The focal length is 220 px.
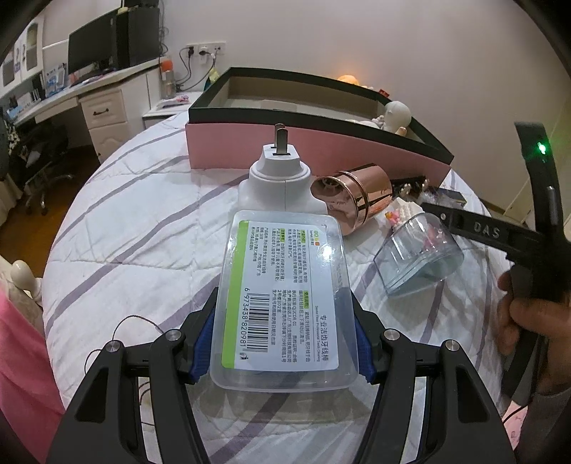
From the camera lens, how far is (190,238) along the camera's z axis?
0.137 metres

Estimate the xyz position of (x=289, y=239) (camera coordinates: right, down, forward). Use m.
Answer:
(0.004, 0.002, 0.104)

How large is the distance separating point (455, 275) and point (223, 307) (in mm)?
192

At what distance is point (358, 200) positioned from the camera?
135 mm

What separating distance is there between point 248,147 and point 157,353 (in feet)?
0.546

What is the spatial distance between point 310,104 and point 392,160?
0.224 metres

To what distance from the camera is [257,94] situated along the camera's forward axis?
0.328 metres

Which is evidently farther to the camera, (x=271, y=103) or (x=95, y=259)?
(x=271, y=103)

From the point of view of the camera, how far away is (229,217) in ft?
0.505

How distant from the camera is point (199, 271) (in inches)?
4.87

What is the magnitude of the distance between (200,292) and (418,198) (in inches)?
8.38

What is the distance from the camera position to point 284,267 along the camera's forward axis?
3.73 inches

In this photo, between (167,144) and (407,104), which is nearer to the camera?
(167,144)

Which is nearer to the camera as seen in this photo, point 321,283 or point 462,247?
point 321,283

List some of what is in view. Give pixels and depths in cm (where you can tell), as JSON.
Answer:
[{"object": "clear plastic floss-pick box", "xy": [284, 296]}, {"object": "rose-gold cup", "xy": [353, 198], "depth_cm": 13.3}, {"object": "monitor", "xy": [93, 46]}, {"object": "white plug adapter", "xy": [280, 178], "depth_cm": 12.2}, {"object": "jar", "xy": [419, 257], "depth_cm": 10.4}]

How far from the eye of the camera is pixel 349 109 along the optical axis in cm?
35.2

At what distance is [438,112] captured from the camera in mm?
1135

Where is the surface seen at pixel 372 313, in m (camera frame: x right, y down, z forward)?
(0.041, 0.035, 0.087)
